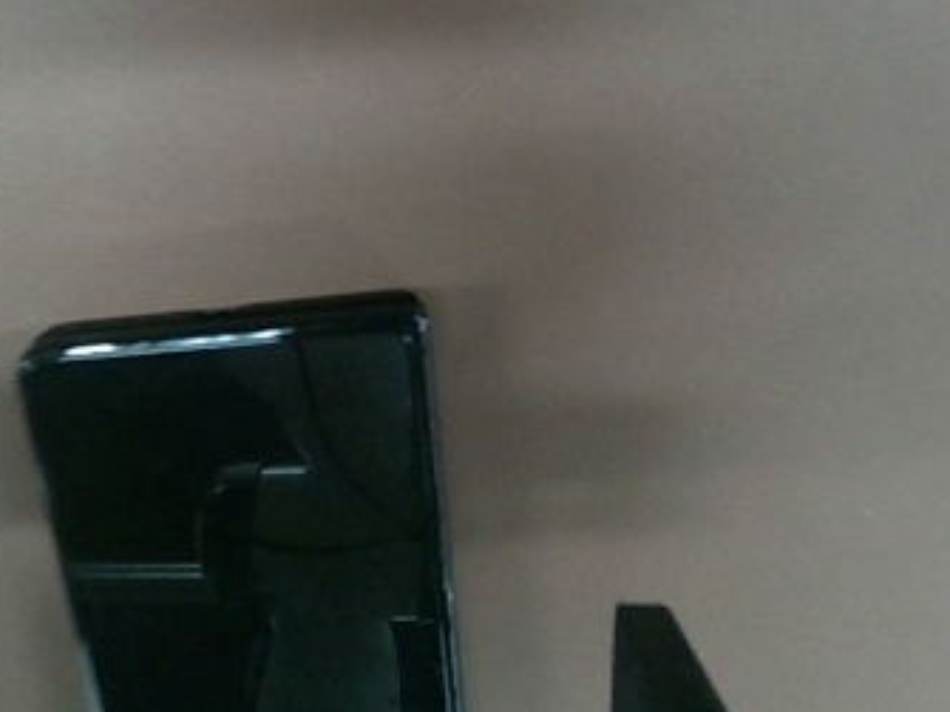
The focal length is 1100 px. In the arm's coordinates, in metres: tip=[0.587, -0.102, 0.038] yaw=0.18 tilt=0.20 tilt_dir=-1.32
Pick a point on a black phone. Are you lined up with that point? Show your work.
Black phone: pixel (236, 458)
Spot straight below the gripper: (307, 501)
Gap right in the picture ≈ -0.012 m
Gap up in the picture ≈ 0.009 m
Picture right, in the arm's axes = (cos(yaw), sin(yaw)) = (cos(0.18), sin(0.18)) = (0.984, 0.179)
Picture up, in the arm's axes = (-sin(yaw), cos(yaw)) = (-0.179, 0.984)
Move = gap right * picture right + gap up * picture up = -0.012 * (0.984, 0.179) + 0.009 * (-0.179, 0.984) = (-0.013, 0.007) m
Goal = tip + move = (0.587, -0.102) + (-0.013, 0.007) = (0.574, -0.095) m
Length of the move = sqrt((-0.013)^2 + 0.007^2) = 0.015 m
Lined up (within 0.02 m)? 0.015 < 0.02, so yes
